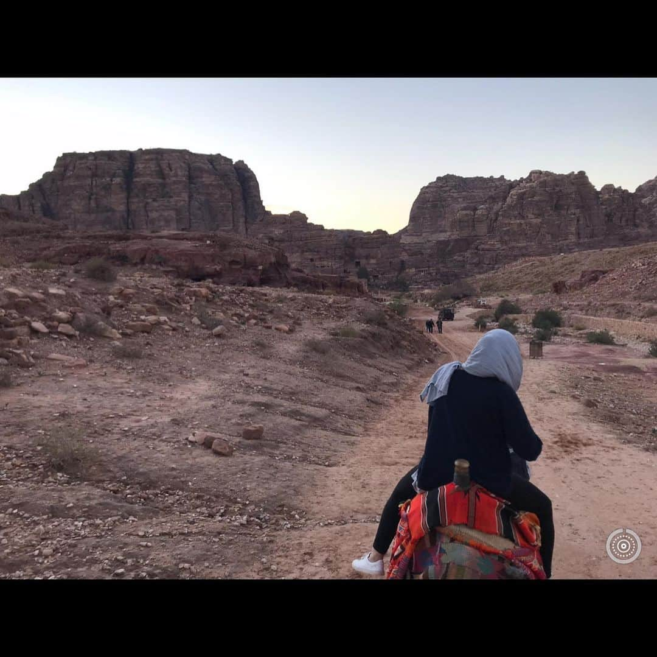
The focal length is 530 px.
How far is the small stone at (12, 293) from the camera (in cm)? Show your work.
Endpoints: (4, 289), (24, 296)
Actual size ≈ 38.5 cm
Size in pixels = √((24 − 4)² + (296 − 289)²) = 21 px
Depth = focal length × actual size ÷ size in pixels = 530 × 38.5 ÷ 21 = 971.7 cm
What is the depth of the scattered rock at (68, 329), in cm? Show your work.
Endpoints: (57, 327), (77, 333)
Actual size ≈ 36.2 cm
Size in pixels = √((77 − 57)² + (333 − 327)²) = 21 px
Depth = focal length × actual size ÷ size in pixels = 530 × 36.2 ÷ 21 = 913.6 cm
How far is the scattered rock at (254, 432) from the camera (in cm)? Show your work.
Endpoints: (241, 432), (264, 432)
Actual size ≈ 27.6 cm
Size in pixels = 264 − 241 = 23 px
Depth = focal length × actual size ÷ size in pixels = 530 × 27.6 ÷ 23 = 636.0 cm
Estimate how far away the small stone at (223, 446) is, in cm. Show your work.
Endpoints: (210, 447), (233, 447)
Actual size ≈ 25.2 cm
Size in pixels = 233 − 210 = 23 px
Depth = focal length × actual size ÷ size in pixels = 530 × 25.2 ÷ 23 = 580.7 cm
